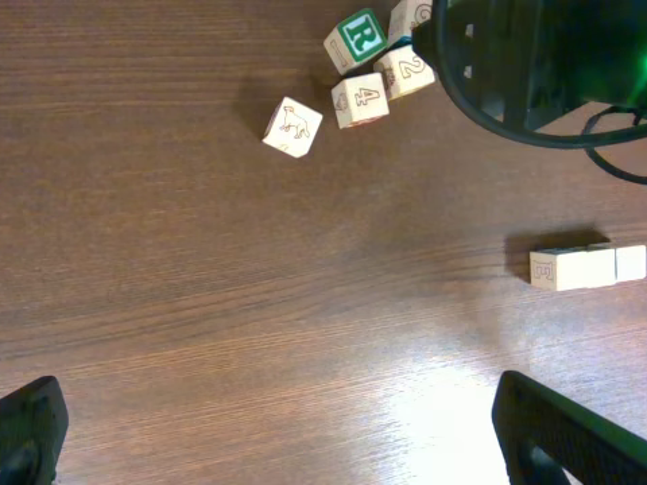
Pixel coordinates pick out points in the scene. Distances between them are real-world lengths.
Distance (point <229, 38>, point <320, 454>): 332 mm
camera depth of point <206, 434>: 328 mm
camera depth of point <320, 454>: 356 mm
